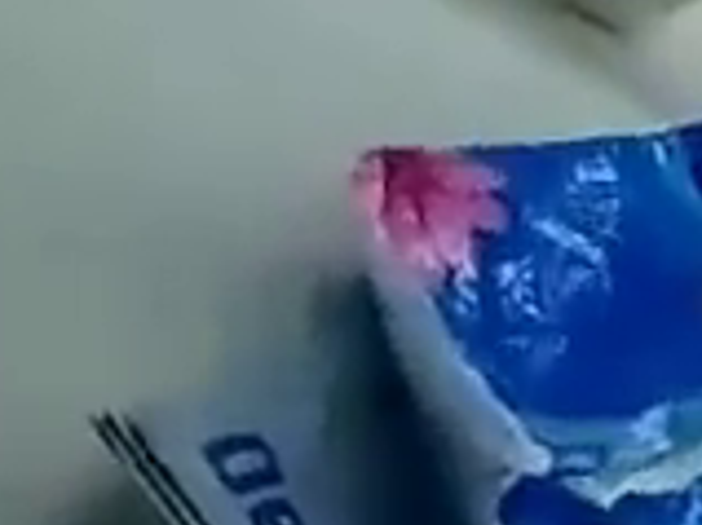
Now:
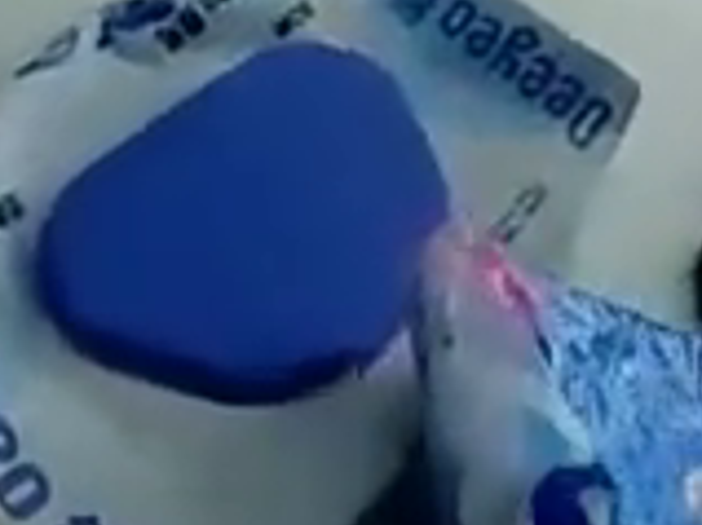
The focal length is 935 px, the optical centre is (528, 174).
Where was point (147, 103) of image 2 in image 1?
hidden
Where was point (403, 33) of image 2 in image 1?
out of view
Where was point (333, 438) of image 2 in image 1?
out of view
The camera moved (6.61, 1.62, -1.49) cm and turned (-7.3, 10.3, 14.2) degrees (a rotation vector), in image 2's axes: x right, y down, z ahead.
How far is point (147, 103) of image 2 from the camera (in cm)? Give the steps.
In image 1: hidden, so can't triangulate
Depth ≈ 20.9 cm
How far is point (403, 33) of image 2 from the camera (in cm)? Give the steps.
In image 1: out of view, so can't triangulate
Depth ≈ 26.5 cm
